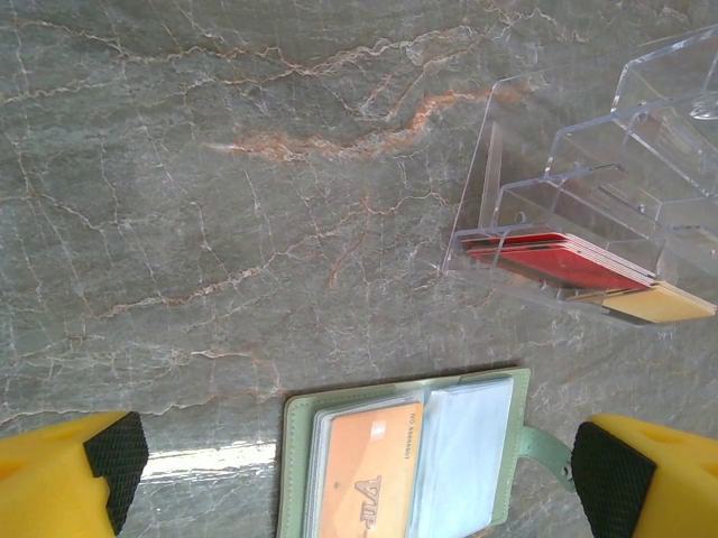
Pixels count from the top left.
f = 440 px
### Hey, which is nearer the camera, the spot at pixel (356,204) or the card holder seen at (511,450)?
the spot at pixel (356,204)

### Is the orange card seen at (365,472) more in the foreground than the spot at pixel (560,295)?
yep

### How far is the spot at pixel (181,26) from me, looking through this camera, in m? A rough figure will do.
0.15 metres

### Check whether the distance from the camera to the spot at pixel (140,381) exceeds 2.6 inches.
yep

